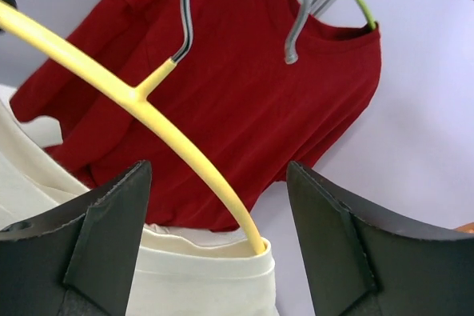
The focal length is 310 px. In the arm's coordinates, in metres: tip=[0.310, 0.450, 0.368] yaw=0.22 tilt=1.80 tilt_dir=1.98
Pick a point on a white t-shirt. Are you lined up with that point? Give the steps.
White t-shirt: pixel (210, 275)
Where the gripper would land if lowered straight down: (210, 175)
Error right in the picture ≈ 0.054 m
Error up in the picture ≈ 0.001 m
Picture right, in the arm's axes = (cos(yaw), sin(yaw)) = (cos(0.22), sin(0.22)) = (0.976, 0.218)
Picture up, in the arm's axes = (-sin(yaw), cos(yaw)) = (-0.218, 0.976)
Move = error right × picture right + error up × picture up = 0.054 × (0.976, 0.218) + 0.001 × (-0.218, 0.976) = (0.052, 0.013) m
New position = tip + move = (0.310, 0.450) + (0.052, 0.013) = (0.362, 0.463) m
Length of the move = √(0.052² + 0.013²) = 0.054 m
Lined up (within 0.02 m)? 0.054 ≥ 0.02, so no
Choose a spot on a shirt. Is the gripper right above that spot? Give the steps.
Shirt: pixel (258, 112)
Where the gripper would land if lowered straight down: (210, 175)
Error right in the picture ≈ 0.121 m
Error up in the picture ≈ 0.268 m
Picture right, in the arm's axes = (cos(yaw), sin(yaw)) = (cos(0.22), sin(0.22)) = (0.976, 0.218)
Picture up, in the arm's axes = (-sin(yaw), cos(yaw)) = (-0.218, 0.976)
Move = error right × picture right + error up × picture up = 0.121 × (0.976, 0.218) + 0.268 × (-0.218, 0.976) = (0.060, 0.288) m
New position = tip + move = (0.310, 0.450) + (0.060, 0.288) = (0.370, 0.738) m
Length of the move = √(0.060² + 0.288²) = 0.294 m
Lined up (within 0.02 m)? 0.294 ≥ 0.02, so no
